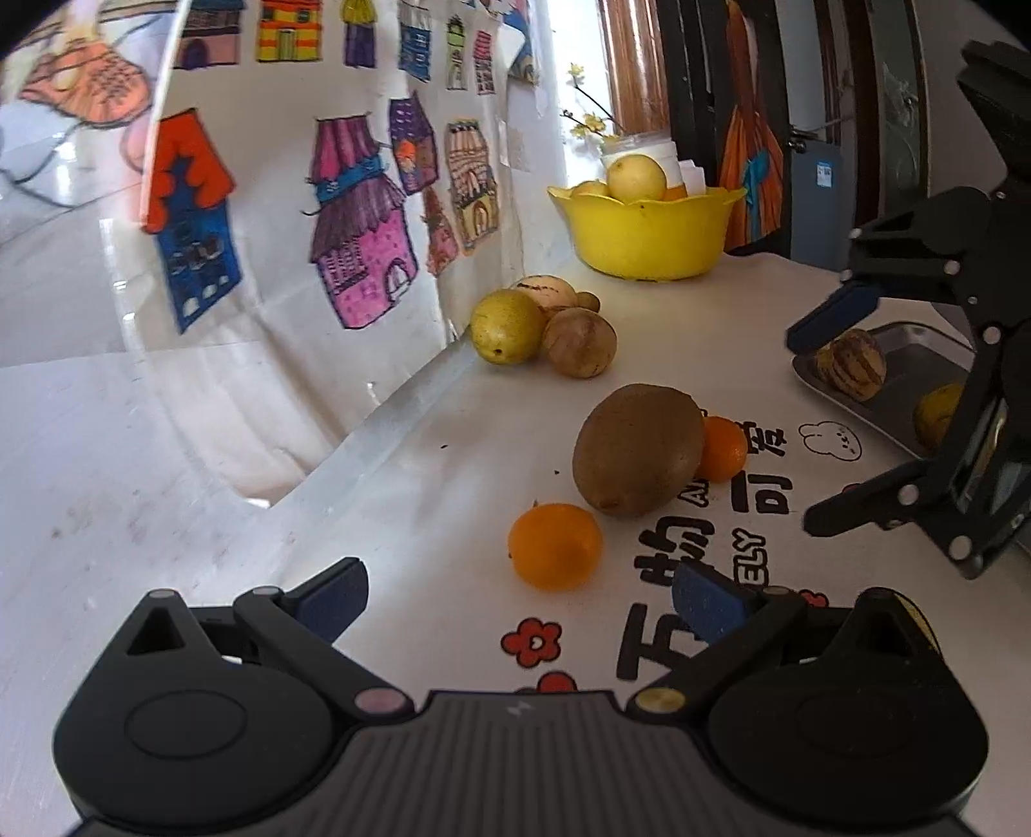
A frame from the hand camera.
After a 90-degree counterclockwise rotation of the image, is the yellow fruit located at [506, 324] positioned below or above the striped fruit located at [850, 361]? below
If the left half of the photo were blacked out, could you still see the part of the metal tray located at [925, 358]? yes
A hand reaching in from which edge of the photo is more likely to knock the striped fruit located at [850, 361], right or left? right
